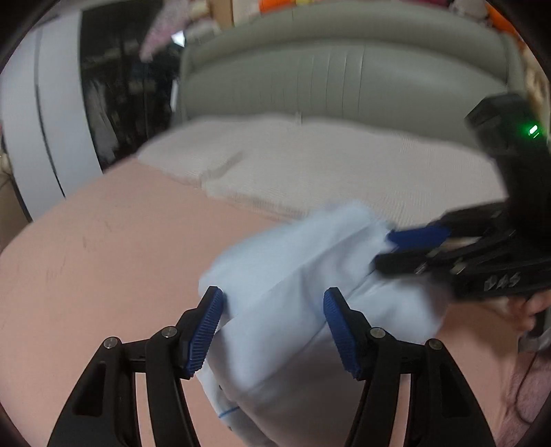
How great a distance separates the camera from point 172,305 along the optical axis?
0.23 m

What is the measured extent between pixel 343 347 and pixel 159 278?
0.26 metres

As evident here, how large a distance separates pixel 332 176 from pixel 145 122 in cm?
167.4

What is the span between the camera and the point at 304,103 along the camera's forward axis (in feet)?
2.02

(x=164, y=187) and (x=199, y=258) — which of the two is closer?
(x=199, y=258)

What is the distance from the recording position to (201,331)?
8.3 cm

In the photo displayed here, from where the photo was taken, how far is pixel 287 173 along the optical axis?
418mm

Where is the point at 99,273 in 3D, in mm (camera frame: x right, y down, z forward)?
(-298, 66, 269)

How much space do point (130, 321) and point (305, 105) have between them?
0.74m

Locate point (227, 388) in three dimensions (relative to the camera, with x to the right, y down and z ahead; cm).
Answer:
(-2.7, 9.2, 10.1)

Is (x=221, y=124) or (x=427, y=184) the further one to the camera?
(x=221, y=124)

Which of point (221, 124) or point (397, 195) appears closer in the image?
point (397, 195)

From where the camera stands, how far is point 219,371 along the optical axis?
0.11 m

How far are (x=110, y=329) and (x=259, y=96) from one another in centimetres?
85.0

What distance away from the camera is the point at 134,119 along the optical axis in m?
1.22

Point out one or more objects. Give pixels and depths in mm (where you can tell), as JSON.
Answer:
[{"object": "shirt", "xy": [302, 275]}, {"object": "grey headboard", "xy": [344, 79], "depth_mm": 498}]

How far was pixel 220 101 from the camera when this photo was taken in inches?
32.21

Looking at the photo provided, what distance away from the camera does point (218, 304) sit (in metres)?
0.12
